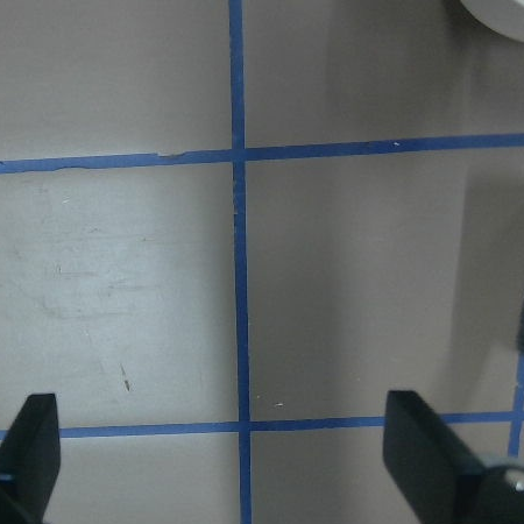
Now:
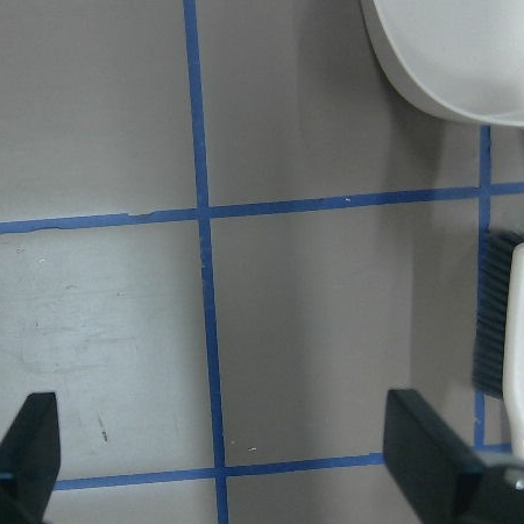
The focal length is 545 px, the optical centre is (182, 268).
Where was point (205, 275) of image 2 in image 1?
[237, 222]
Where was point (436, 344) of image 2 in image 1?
[480, 303]
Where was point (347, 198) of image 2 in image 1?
[396, 142]
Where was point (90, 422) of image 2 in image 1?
[112, 370]
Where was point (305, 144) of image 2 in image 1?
[353, 81]
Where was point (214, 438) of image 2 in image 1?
[240, 392]
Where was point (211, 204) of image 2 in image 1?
[247, 145]
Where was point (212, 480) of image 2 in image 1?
[235, 434]
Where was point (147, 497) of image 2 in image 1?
[168, 448]
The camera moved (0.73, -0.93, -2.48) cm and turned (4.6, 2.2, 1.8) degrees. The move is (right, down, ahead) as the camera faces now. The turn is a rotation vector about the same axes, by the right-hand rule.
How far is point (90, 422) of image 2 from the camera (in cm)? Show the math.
Same point in image 1: (112, 370)
Lens distortion: small
Corrected for the turn = (112, 370) rotated by (-4.6, -2.2, -1.8) degrees = (93, 419)
Disparity in x = 93 − 90 = 3 px, too small to triangulate
Depth by eye ≈ 48.8 cm
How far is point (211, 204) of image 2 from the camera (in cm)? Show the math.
Same point in image 1: (247, 145)
Lens distortion: small
Corrected for the turn = (247, 145) rotated by (-4.6, -2.2, -1.8) degrees = (222, 189)
Disparity in y = 189 − 204 = -15 px
Pixels from centre = 189 − 268 = -79 px
Depth = (focal length × move down − pixels from centre × move ahead) ÷ disparity = (545 × (-0.93) − (-79) × (-2.48)) ÷ (-15) = (-506.85 − 195.92) ÷ (-15) = -702.77 ÷ (-15) = 46.9 cm
